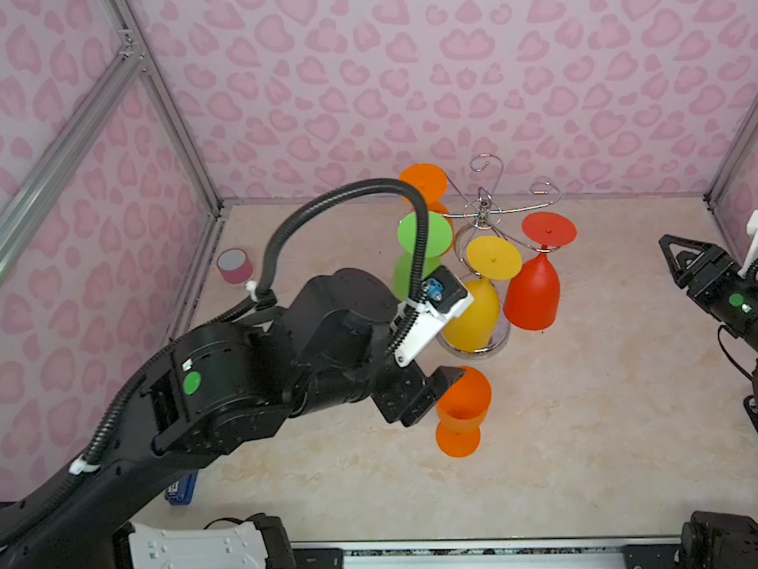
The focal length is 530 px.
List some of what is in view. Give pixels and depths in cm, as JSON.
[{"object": "pink tape roll", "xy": [235, 267], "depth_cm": 104.3}]
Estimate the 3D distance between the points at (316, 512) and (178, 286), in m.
0.588
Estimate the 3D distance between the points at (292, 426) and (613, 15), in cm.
91.8
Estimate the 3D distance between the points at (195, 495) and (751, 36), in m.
1.239
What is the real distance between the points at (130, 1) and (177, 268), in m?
0.525
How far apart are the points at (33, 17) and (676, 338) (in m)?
1.165
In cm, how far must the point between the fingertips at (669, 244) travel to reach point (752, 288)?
12.4
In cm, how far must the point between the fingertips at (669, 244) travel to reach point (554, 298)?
17.9
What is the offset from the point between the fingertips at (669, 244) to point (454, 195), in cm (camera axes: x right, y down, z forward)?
-28.9, -7.4, 8.0
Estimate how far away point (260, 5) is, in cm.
91.8
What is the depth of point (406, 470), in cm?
84.8
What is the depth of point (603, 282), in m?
1.088
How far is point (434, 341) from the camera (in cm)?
47.3
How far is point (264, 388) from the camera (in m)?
0.388
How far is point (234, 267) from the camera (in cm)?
103.9
